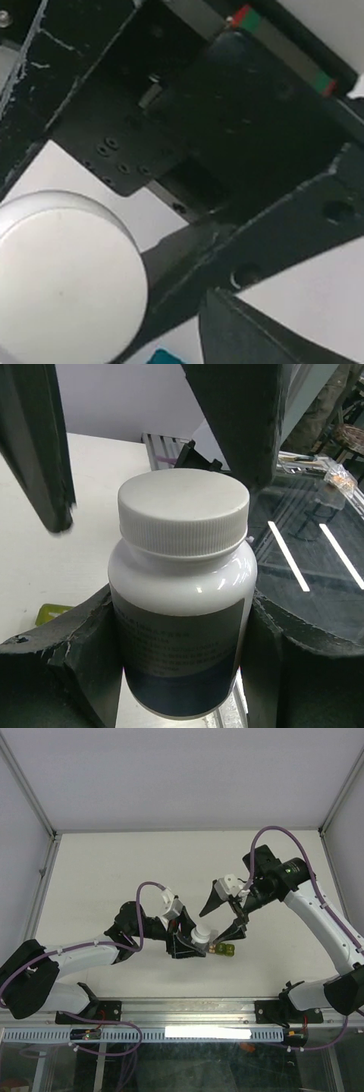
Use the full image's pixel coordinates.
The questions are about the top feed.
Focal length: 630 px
- farther from viewpoint the point at (23,272) vs the point at (194,263): the point at (194,263)
- distance from camera to the point at (191,338): 42.2 centimetres
- distance camera to the point at (310,268): 46.5 centimetres
- the point at (191,338) → the point at (178,167) length: 22.7 centimetres
- the point at (287,217) z-depth: 16.7 centimetres
- est. distance the point at (23,272) to the point at (308,40): 8.8 centimetres
- larger camera distance the point at (178,167) or the point at (308,40): the point at (178,167)
- the point at (287,217) to the point at (194,263) straight line: 3.0 centimetres
